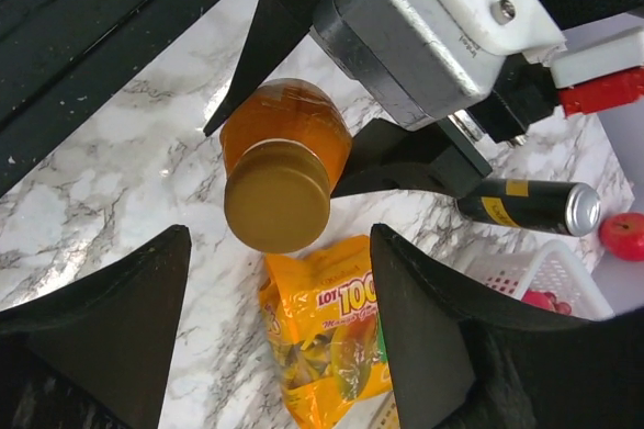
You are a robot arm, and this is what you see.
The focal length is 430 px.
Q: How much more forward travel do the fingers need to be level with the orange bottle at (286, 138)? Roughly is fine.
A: 2 inches
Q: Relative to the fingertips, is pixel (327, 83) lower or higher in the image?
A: higher
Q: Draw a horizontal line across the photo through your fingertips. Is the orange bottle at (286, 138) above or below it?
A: above
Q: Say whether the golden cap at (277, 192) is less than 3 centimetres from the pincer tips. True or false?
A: true
